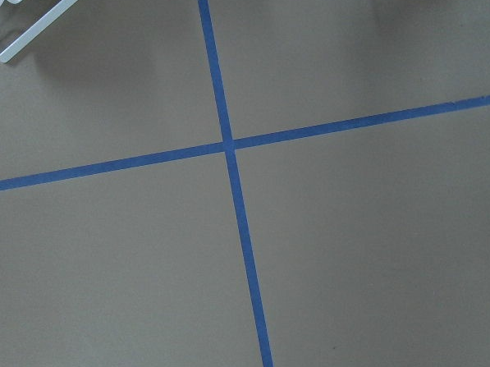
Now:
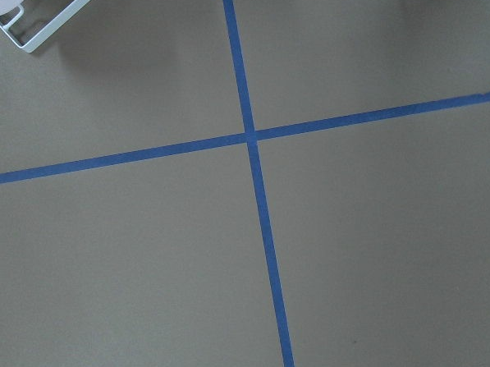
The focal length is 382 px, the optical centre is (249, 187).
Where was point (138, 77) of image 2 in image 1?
[115, 87]
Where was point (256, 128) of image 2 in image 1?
[234, 137]
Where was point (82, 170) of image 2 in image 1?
[59, 180]
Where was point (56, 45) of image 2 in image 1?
[31, 55]
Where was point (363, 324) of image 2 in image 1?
[341, 330]
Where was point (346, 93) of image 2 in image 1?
[322, 102]
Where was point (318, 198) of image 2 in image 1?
[295, 205]
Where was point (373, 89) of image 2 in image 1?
[348, 98]
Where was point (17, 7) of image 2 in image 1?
out of view
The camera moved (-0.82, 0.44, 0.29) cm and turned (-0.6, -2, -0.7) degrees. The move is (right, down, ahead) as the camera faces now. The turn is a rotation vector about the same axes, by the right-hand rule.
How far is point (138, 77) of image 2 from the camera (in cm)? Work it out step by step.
In image 1: (115, 87)
Lens distortion: small
With the camera's turn undone = (115, 87) rotated by (0.6, 2, 0.7) degrees = (131, 82)
Disparity in x = 131 - 138 = -7 px, too small to triangulate
Estimated depth ≈ 37.7 cm
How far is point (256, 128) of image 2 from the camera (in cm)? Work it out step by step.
In image 1: (234, 137)
Lens distortion: small
With the camera's turn undone = (234, 137) rotated by (0.6, 2, 0.7) degrees = (248, 133)
Disparity in x = 248 - 256 = -8 px, too small to triangulate
Estimated depth ≈ 37.6 cm
